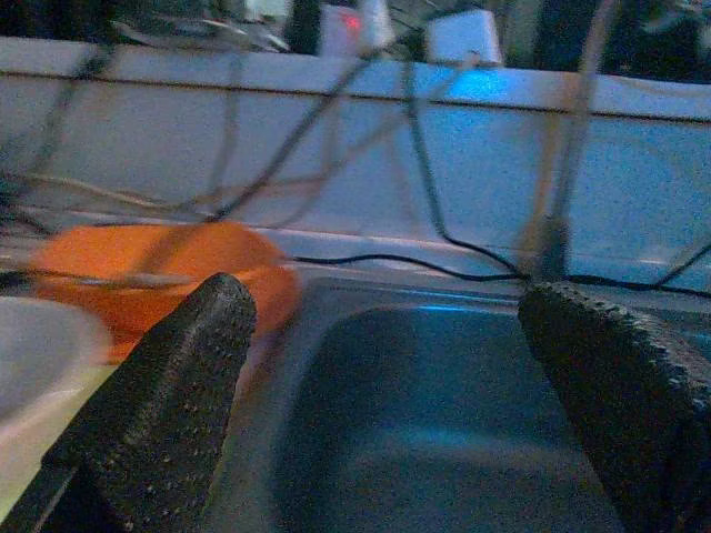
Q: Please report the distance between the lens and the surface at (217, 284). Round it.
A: Looks like 9 cm.
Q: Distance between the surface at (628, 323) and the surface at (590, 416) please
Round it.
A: Around 2 cm.
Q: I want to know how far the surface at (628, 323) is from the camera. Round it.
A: Close to 7 cm.
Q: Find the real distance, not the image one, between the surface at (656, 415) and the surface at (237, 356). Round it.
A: About 7 cm apart.
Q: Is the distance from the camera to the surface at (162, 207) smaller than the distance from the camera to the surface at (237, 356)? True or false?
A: false
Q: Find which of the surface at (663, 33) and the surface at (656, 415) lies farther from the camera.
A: The surface at (663, 33) sits farther back.
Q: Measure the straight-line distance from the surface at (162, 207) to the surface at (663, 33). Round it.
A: Roughly 61 cm.
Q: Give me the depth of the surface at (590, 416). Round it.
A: That's 8 cm.
